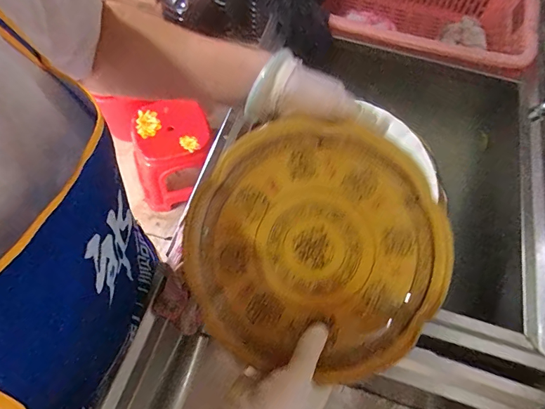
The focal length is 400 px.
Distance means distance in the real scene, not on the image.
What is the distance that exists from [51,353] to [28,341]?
0.030 m

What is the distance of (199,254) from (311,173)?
137 mm

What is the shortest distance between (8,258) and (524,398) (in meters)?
0.533

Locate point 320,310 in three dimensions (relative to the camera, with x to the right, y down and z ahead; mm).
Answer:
(48, 104, 396)

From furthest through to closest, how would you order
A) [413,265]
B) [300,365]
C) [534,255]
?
[534,255] > [413,265] > [300,365]

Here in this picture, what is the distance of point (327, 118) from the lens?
38.5 cm

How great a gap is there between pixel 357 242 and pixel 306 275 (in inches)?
2.40

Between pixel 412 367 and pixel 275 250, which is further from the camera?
pixel 412 367

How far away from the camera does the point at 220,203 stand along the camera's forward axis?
39.9 cm

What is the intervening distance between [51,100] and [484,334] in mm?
524

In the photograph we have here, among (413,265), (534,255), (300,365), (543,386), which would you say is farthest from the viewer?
(534,255)

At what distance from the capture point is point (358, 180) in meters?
0.398

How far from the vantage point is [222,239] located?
400 mm

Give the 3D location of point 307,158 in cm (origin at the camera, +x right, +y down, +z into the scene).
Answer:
(3.5, -4.6, 39.9)

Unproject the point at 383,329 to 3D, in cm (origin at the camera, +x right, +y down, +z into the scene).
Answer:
(10.7, 12.0, 38.6)

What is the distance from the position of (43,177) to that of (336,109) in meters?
0.252

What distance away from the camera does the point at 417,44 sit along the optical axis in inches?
28.23

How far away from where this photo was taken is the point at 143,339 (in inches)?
19.16

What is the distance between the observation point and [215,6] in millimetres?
1449

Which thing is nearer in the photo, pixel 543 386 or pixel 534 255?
pixel 543 386

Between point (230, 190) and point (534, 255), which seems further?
point (534, 255)

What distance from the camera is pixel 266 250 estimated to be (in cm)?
40.4

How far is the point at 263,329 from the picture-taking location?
385 mm
